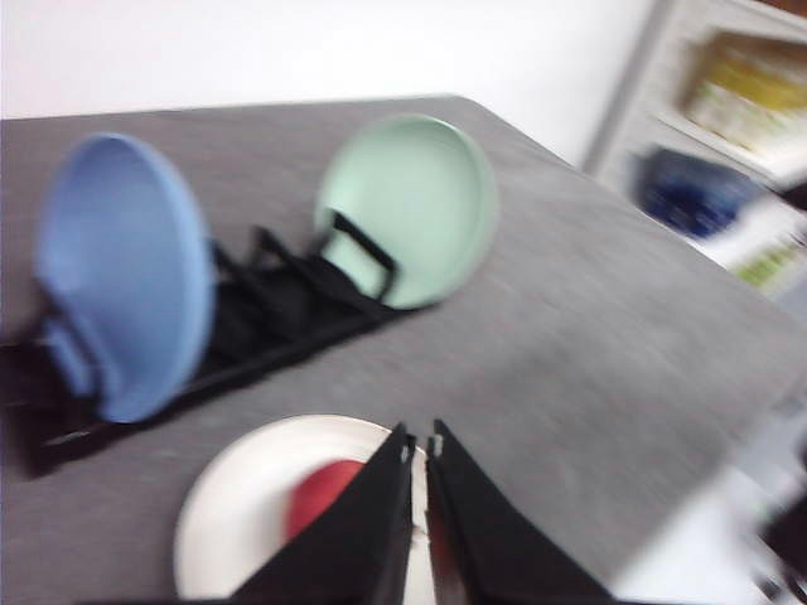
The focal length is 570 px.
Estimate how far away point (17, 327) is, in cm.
47.4
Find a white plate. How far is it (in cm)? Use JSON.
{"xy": [233, 509], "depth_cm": 39.9}
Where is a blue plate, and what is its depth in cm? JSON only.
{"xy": [124, 264], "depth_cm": 43.8}
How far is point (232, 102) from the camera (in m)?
0.884
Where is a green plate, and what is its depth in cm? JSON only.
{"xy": [412, 182], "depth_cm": 62.4}
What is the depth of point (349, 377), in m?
0.532
